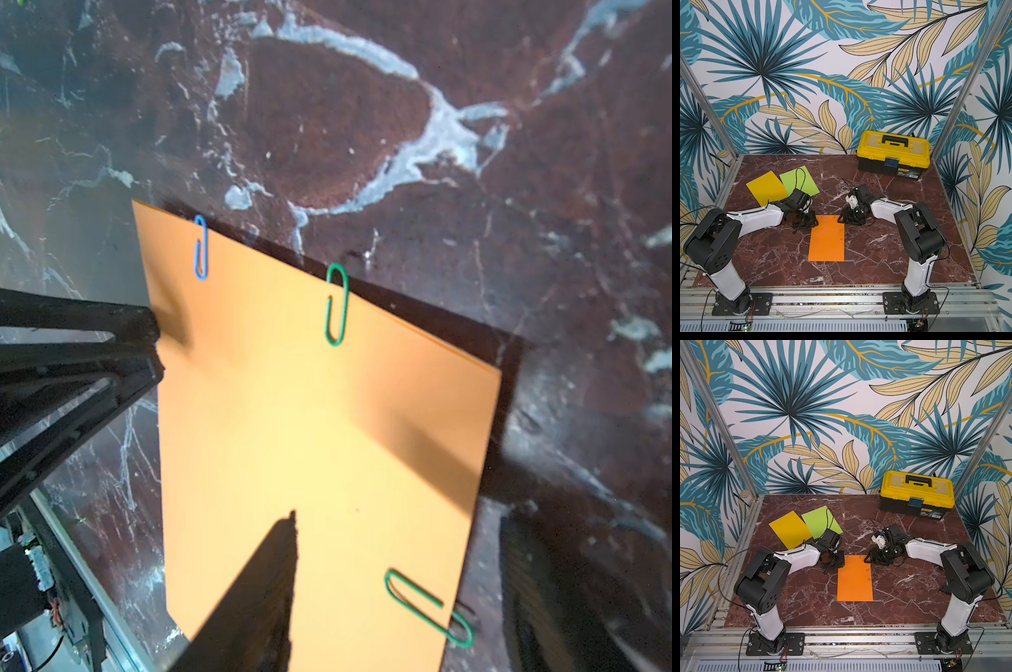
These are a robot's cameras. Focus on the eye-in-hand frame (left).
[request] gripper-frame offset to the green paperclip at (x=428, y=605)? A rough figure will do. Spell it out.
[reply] One centimetre right, three centimetres down and one centimetre forward
